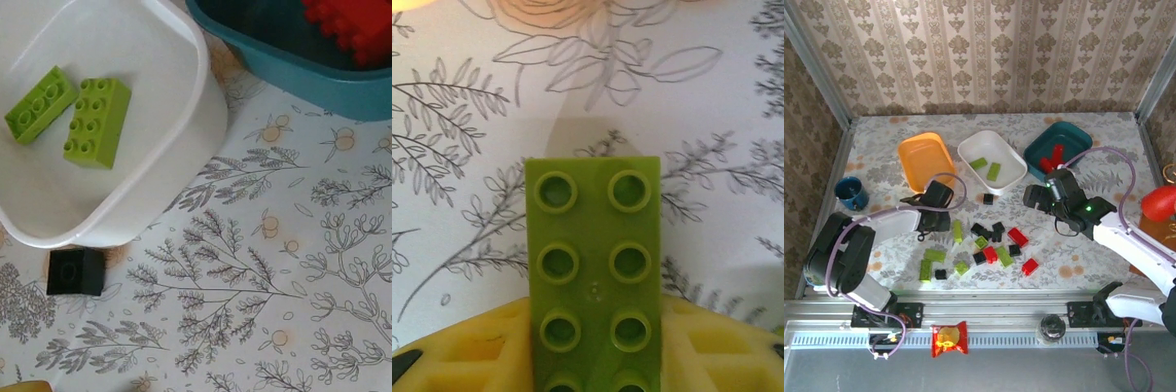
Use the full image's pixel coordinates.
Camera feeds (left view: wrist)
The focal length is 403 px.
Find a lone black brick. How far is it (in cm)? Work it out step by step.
Position in the image: (74, 271)
Edge pixels: (49, 270), (105, 271)
Span in the image = sqrt((105 - 49)^2 + (271 - 270)^2) = 56 px
Actual span ≈ 3.8 cm
Distance from the camera = focal length * actual span / span in the image = 403 * 3.8 / 56 = 27.3 cm
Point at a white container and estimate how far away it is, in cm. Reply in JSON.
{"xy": [180, 123], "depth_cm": 20.9}
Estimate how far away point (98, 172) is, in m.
0.304
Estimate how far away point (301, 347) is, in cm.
22.9
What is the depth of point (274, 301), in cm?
24.0
